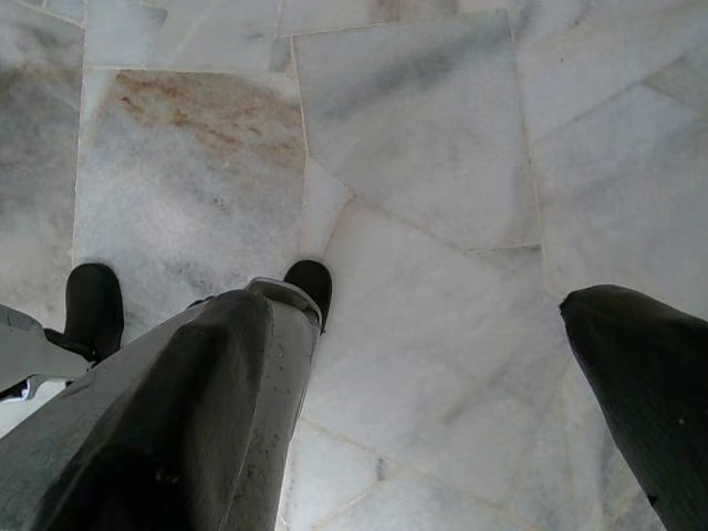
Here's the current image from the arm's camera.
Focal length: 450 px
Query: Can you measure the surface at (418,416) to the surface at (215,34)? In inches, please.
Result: roughly 24.4 inches
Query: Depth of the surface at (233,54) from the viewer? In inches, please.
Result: roughly 24.3 inches
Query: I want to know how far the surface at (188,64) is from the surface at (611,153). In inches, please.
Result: roughly 24.7 inches
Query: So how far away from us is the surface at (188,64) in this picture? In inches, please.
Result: roughly 24.5 inches
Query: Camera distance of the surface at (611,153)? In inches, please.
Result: roughly 25.8 inches
